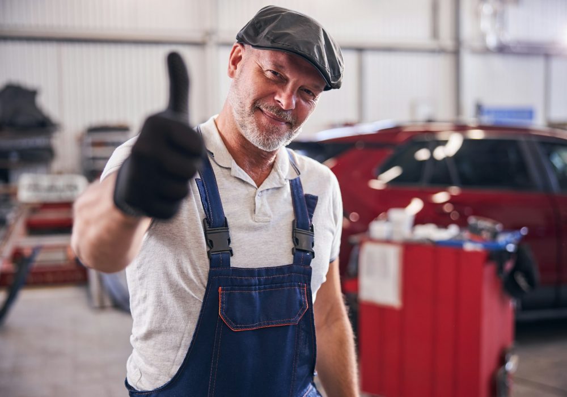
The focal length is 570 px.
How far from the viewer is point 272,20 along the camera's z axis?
1.31 metres

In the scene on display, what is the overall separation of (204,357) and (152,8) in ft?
29.2

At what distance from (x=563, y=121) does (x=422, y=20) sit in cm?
329

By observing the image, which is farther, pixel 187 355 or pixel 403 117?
pixel 403 117

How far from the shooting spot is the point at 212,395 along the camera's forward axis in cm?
126

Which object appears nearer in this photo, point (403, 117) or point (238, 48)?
point (238, 48)

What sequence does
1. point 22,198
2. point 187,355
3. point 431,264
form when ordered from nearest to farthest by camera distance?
point 187,355 → point 431,264 → point 22,198

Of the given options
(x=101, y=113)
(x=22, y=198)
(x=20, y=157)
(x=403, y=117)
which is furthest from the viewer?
(x=403, y=117)

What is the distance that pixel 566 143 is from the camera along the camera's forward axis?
4.39 metres

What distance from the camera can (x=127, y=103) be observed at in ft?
30.0

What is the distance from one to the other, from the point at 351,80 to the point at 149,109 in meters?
3.68

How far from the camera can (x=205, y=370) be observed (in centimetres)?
125

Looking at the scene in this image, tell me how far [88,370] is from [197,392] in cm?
307

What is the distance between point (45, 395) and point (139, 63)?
259 inches

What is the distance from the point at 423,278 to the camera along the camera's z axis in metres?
3.17

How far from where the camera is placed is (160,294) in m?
1.22

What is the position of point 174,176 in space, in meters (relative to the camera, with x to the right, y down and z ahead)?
(-0.15, -0.03, 0.76)

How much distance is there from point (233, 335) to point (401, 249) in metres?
2.12

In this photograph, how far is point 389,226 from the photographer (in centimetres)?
336

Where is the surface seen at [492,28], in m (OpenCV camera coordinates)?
(3.98, -3.24, 10.86)

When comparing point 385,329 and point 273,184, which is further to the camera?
point 385,329

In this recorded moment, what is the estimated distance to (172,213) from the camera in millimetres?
782

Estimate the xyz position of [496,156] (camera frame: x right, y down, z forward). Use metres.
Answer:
(1.62, -0.32, 4.33)
